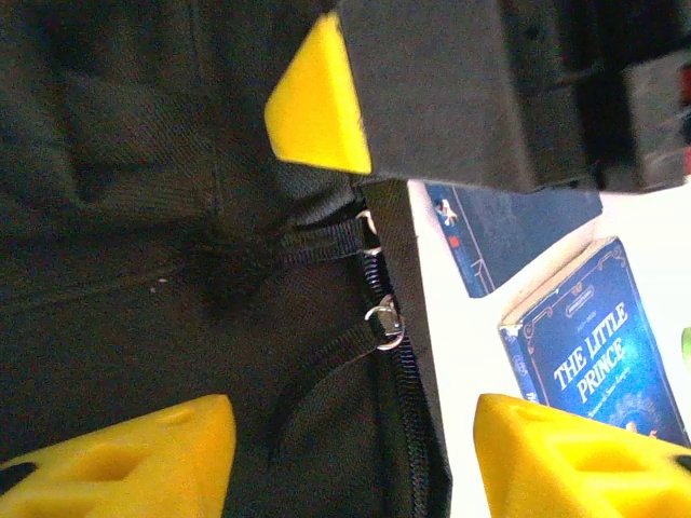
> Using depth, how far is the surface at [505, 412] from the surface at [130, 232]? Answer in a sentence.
From the surface at [505, 412] to the surface at [130, 232] it is 10.1 centimeters.
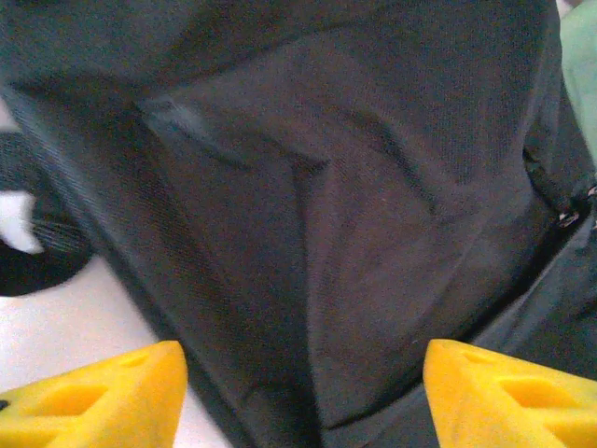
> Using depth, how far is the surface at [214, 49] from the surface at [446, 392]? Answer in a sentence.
From the surface at [214, 49] to the surface at [446, 392] it is 13.9 centimeters.
